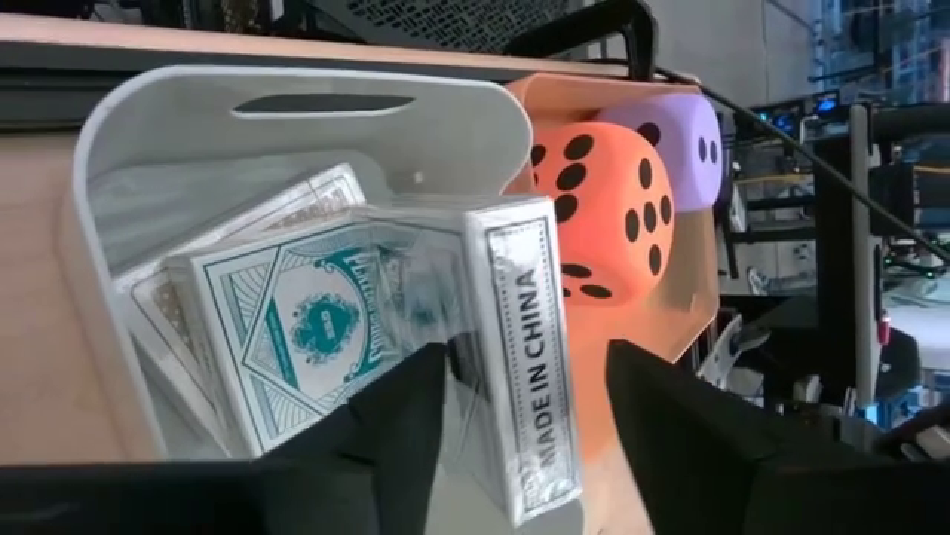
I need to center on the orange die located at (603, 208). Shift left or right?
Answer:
right
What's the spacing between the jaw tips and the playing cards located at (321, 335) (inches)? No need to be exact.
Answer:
3
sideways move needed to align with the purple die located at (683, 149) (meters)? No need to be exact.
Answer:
0.12 right
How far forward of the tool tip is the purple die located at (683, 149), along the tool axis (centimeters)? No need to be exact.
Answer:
22
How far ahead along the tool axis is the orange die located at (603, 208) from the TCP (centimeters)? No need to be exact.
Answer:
13
